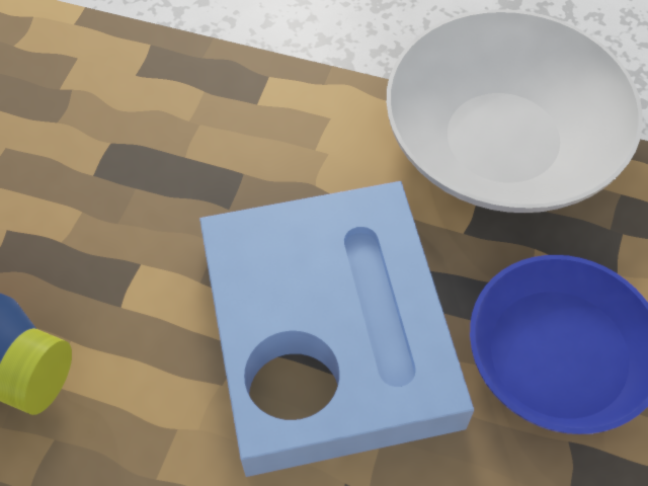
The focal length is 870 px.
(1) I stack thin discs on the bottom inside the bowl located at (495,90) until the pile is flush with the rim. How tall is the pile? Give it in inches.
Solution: 1 in
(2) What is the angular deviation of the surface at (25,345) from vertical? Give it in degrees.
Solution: 74 degrees
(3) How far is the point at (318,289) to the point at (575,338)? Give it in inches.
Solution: 4 in
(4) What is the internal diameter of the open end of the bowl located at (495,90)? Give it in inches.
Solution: 4 in
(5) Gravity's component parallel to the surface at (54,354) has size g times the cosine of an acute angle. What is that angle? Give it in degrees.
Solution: 0 degrees
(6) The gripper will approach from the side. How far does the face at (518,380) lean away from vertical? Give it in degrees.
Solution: 90 degrees
